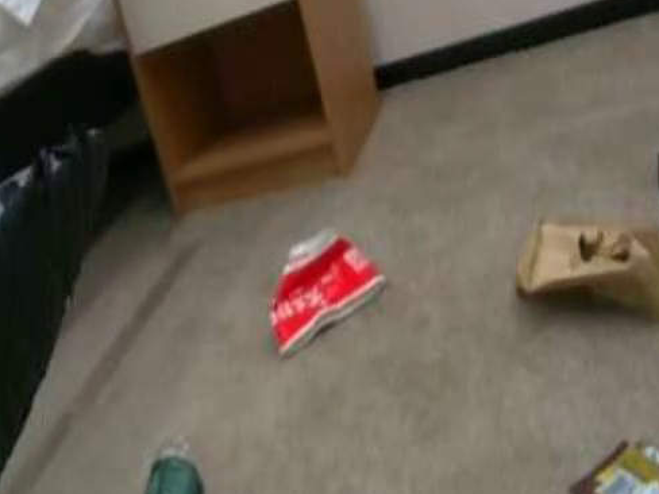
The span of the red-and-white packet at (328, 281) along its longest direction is 14.5 centimetres.
